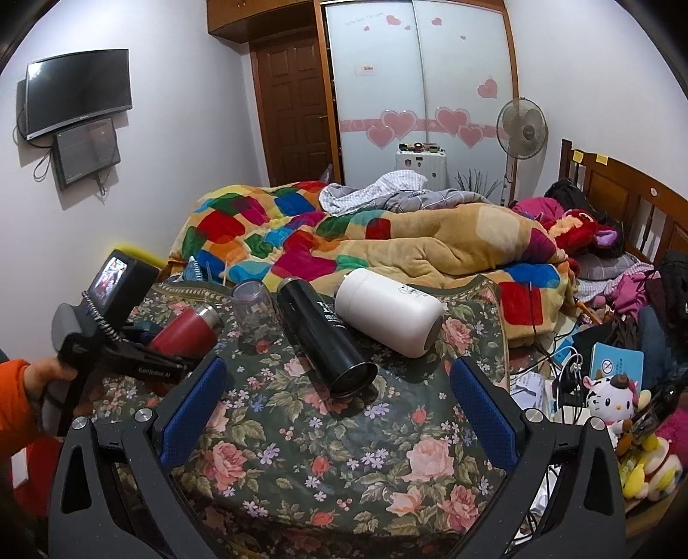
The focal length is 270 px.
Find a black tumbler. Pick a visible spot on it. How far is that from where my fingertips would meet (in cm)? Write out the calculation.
Where the fingertips would meet: pixel (337, 357), depth ≈ 12.9 cm
Black tumbler: pixel (323, 336), depth ≈ 31.1 cm
Ahead = object depth − fingertip depth = 31.1 − 12.9 = 18.2 cm
Right of the fingertips ≈ -1.5 cm
Down from the fingertips ≈ 2.5 cm
Distance = √(ahead² + right² + down²) = √(18.2² + (-1.5)² + 2.5²) = 18.4 cm
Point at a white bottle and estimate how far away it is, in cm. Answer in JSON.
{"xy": [397, 315], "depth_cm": 30.6}
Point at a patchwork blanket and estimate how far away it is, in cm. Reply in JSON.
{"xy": [242, 233], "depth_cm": 85.4}
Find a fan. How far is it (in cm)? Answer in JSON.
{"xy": [521, 127], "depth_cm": 112.5}
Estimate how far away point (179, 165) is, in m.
1.556
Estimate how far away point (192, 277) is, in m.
0.710
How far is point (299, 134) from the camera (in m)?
2.492
